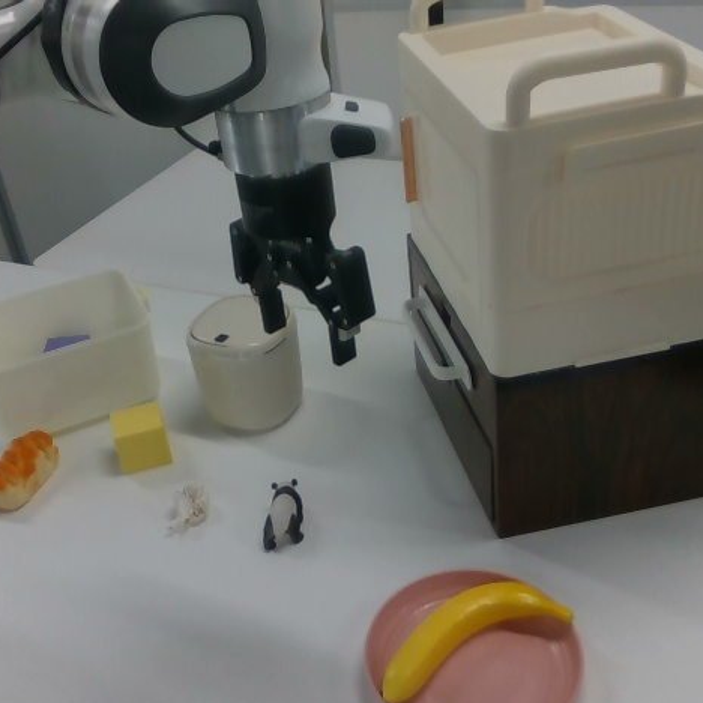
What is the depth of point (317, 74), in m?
0.644
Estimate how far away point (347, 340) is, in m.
0.731
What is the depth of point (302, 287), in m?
0.723
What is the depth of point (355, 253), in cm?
69.1
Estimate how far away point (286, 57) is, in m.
0.621
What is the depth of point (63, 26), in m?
0.598
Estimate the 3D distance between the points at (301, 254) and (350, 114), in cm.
11.8
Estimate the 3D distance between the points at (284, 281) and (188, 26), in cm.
24.5
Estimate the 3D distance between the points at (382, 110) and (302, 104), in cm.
6.6
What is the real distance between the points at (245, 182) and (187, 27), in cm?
15.0
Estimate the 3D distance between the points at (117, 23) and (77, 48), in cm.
4.6
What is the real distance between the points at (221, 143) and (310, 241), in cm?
9.9
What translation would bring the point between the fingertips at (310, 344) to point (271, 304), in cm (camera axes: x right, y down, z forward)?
-3.4, -3.6, 1.3
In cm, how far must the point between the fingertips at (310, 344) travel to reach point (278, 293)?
5.5
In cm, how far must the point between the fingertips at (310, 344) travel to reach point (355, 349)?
5.6
